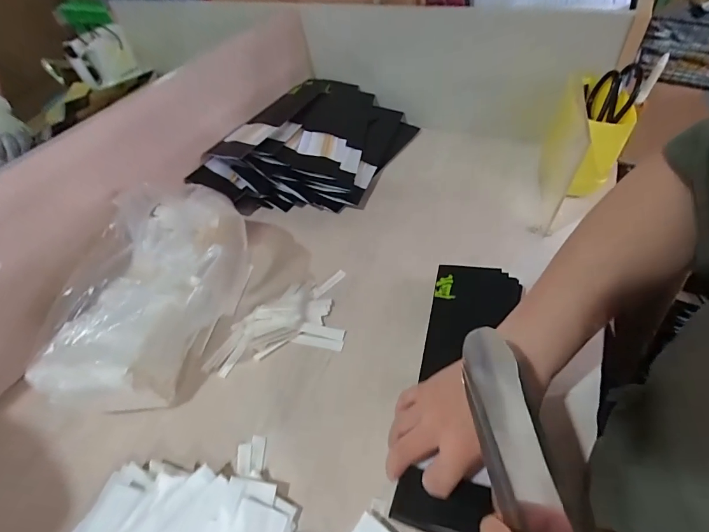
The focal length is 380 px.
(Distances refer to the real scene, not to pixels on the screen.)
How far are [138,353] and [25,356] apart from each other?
0.213 metres

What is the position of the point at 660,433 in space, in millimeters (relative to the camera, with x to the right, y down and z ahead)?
(198, 108, 244)

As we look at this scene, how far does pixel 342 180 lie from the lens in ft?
2.015

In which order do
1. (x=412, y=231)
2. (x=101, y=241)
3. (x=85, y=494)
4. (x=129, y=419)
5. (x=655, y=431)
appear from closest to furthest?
(x=655, y=431)
(x=85, y=494)
(x=129, y=419)
(x=101, y=241)
(x=412, y=231)

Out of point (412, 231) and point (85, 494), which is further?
point (412, 231)

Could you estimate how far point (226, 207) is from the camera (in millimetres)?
469

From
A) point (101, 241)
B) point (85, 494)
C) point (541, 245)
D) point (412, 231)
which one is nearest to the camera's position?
point (85, 494)

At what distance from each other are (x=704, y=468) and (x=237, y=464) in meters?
0.355

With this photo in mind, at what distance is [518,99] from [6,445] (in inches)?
35.23

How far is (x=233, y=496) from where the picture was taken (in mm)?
333

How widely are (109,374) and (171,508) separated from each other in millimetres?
133

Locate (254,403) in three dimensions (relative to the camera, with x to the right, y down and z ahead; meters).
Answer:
(-0.112, 0.154, 0.424)

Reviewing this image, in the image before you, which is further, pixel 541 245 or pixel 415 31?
pixel 415 31

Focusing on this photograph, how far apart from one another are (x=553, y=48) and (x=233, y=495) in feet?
2.417

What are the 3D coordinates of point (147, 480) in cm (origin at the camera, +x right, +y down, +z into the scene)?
(-19.5, 20.2, 35.5)

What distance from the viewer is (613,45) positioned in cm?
61.8

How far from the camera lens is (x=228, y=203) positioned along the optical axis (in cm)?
47.2

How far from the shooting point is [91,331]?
367 millimetres

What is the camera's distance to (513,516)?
0.267 metres

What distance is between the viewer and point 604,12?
1.833 feet

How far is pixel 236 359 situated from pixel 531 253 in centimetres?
41.8

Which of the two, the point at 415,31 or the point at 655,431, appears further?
the point at 415,31

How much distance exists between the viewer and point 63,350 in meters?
0.358
